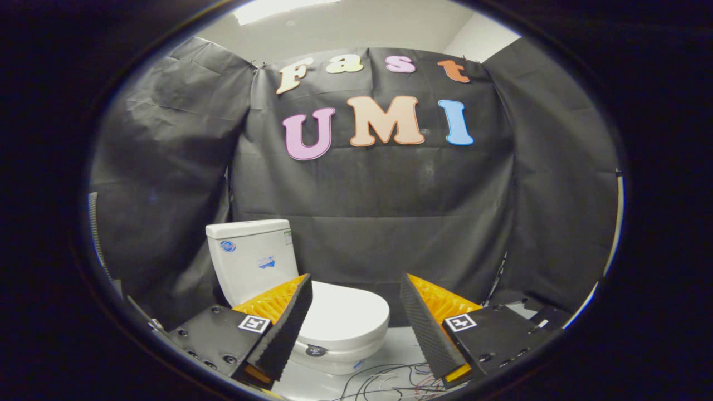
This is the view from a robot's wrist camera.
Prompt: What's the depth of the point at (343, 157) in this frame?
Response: It's 810 mm away.

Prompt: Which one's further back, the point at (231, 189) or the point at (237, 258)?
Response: That would be the point at (231, 189).

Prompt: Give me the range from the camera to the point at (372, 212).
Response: About 818 mm from the camera.

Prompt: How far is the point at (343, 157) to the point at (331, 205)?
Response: approx 261 mm

